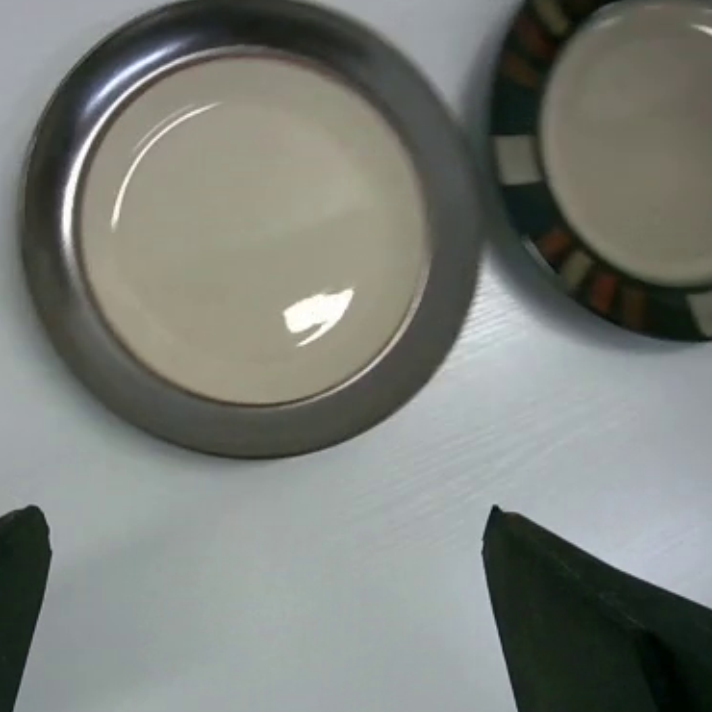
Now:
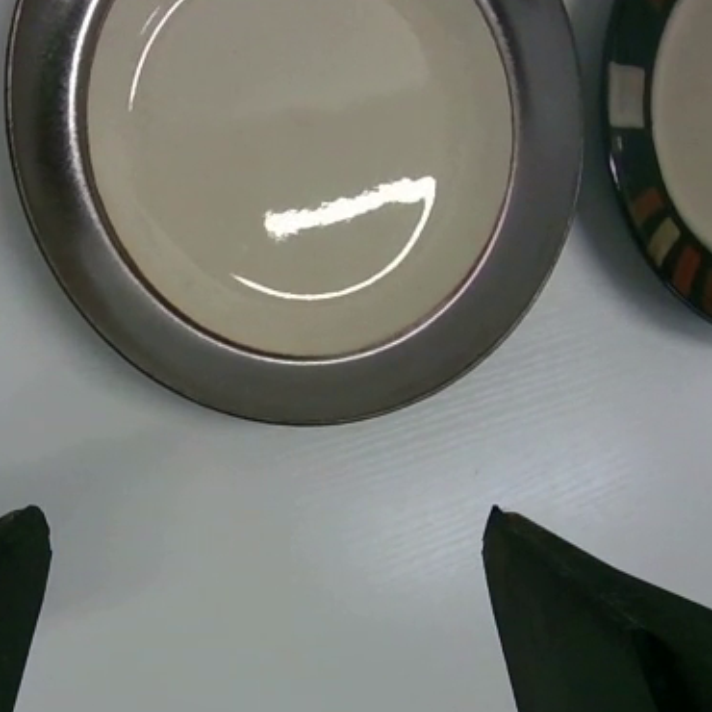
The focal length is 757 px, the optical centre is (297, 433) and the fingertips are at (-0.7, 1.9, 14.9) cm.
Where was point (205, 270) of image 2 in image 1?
[188, 345]
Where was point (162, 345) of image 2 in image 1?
[152, 403]
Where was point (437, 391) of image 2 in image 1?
[390, 417]
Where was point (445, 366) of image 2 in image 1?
[394, 395]
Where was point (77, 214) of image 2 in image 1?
[68, 292]
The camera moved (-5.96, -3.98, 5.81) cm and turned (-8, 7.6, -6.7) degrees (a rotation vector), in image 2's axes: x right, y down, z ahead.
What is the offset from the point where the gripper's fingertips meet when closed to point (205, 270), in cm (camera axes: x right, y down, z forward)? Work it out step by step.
In image 1: (188, 345)
Lens distortion: small
With the camera's turn undone = (188, 345) rotated by (8, -7.6, 6.7) degrees = (97, 212)
Disparity in x = 97 - 205 = -108 px
Pixels from centre = 97 - 297 = -200 px
Depth = (focal length * move right - pixels from centre * move ahead) / disparity = (757 * (-5.96) - (-200) * 5.81) / (-108) = (-4511.72 - (-1162)) / (-108) = -3349.72 / (-108) = 31.0 cm
Right of the camera = (x - centre x) * depth / focal length = (205 - 297) * 31.0 / 757 = -3.8 cm
Down from the camera = (y - centre y) * depth / focal length = (270 - 433) * 31.0 / 757 = -6.7 cm
Offset = (right, down, depth) - fingertips = (-3.8, -6.7, 31.0) - (-0.7, 1.9, 14.9) = (-3.1, -8.6, 16.1) cm
Between the fingers? no
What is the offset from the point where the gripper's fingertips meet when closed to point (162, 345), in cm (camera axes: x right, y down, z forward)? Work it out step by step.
In image 1: (152, 403)
Lens distortion: small
With the camera's turn undone = (152, 403) rotated by (8, -7.6, 6.7) degrees = (52, 269)
Disparity in x = 52 - 162 = -110 px
Pixels from centre = 52 - 297 = -245 px
Depth = (focal length * move right - pixels from centre * move ahead) / disparity = (757 * (-5.96) - (-245) * 5.81) / (-110) = (-4511.72 - (-1423.45)) / (-110) = -3088.27 / (-110) = 28.1 cm
Right of the camera = (x - centre x) * depth / focal length = (162 - 297) * 28.1 / 757 = -5.0 cm
Down from the camera = (y - centre y) * depth / focal length = (345 - 433) * 28.1 / 757 = -3.3 cm
Offset = (right, down, depth) - fingertips = (-5.0, -3.3, 28.1) - (-0.7, 1.9, 14.9) = (-4.3, -5.2, 13.2) cm
Between the fingers? no
